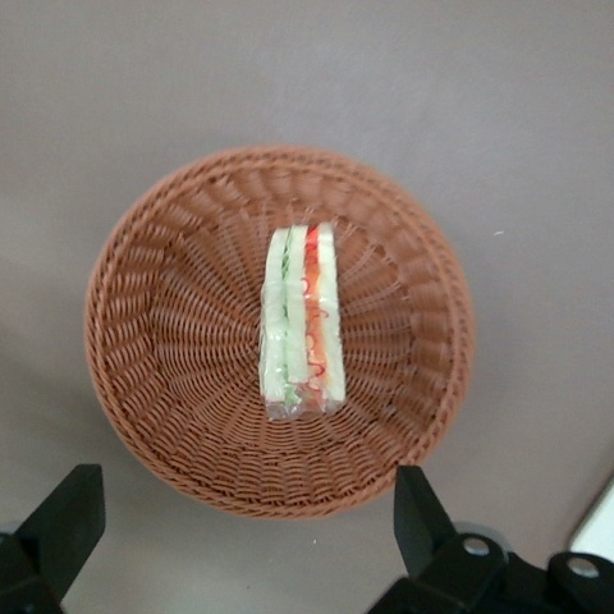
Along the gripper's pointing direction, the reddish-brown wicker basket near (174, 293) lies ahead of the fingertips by 26 cm.
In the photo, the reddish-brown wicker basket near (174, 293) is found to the left of the gripper.
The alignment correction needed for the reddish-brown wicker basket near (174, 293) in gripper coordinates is 8 cm to the left and 3 cm up.
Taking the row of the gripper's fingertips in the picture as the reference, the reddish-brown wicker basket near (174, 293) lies above it.
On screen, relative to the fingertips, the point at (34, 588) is lower.
